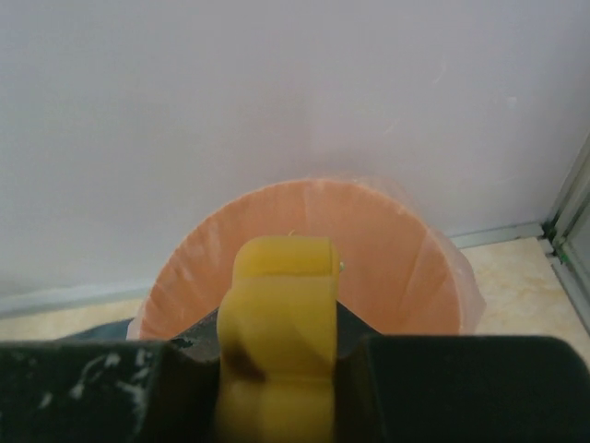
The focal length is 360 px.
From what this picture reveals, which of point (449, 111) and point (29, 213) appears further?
point (29, 213)

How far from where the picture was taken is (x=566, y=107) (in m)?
0.369

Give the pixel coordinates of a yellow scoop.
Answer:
[281, 277]

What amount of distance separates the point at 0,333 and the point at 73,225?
0.312 metres

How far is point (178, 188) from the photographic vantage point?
0.441 meters

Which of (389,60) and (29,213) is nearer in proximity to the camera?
(389,60)

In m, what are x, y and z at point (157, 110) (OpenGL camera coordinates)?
(-0.135, 0.112, -0.351)

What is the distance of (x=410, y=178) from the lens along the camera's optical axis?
1.456 ft

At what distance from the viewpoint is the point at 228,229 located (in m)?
0.329

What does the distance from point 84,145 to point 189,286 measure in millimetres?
204

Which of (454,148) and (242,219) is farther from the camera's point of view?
(454,148)

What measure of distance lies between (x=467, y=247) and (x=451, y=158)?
0.161 m

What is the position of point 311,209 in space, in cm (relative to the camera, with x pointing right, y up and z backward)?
(1.5, 1.4, -33.0)

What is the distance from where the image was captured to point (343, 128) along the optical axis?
0.380 m

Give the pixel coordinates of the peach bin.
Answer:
[396, 249]

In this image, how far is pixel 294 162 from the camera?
16.33 inches

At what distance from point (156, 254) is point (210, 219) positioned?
0.272m

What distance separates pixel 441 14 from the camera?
29.0cm

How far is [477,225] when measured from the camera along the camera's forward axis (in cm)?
52.7
